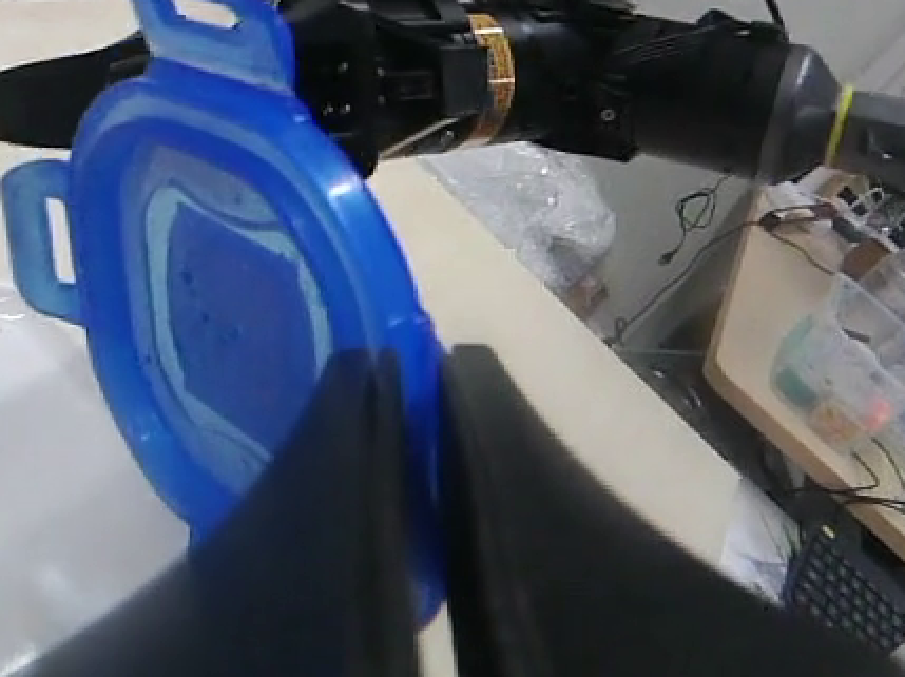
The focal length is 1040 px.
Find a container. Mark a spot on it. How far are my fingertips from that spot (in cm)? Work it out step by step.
Where the fingertips would meet: at (423, 471), depth ≈ 12.0 cm
Container: at (851, 363), depth ≈ 121.7 cm
Forward = object depth - fingertip depth = 121.7 - 12.0 = 109.7 cm
Right of the fingertips ≈ 51.2 cm
Down from the fingertips ≈ 16.5 cm
Distance = √(forward² + right² + down²) = √(109.7² + 51.2² + 16.5²) = 122.2 cm
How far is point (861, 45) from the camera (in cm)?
203.1
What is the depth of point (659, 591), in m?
0.07
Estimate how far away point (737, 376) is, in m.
1.20
